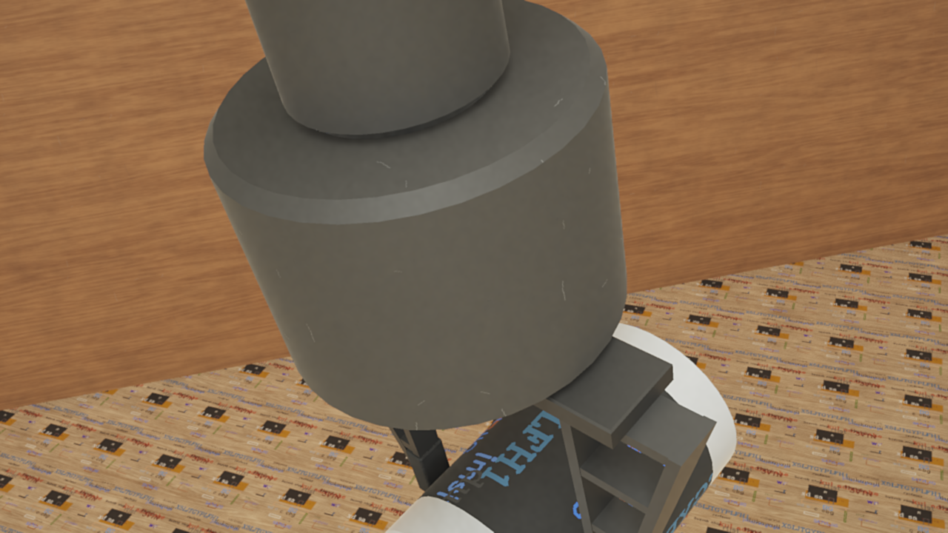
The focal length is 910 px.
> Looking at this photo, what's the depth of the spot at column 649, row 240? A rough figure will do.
about 212 cm
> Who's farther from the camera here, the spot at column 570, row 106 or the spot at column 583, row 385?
the spot at column 583, row 385
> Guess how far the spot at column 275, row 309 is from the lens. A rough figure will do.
about 19 cm
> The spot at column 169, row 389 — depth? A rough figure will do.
about 203 cm
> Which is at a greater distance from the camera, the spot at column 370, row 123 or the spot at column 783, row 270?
the spot at column 783, row 270
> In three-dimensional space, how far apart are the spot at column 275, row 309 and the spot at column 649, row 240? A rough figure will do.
about 199 cm
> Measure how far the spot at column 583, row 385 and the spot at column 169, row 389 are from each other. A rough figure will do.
about 198 cm
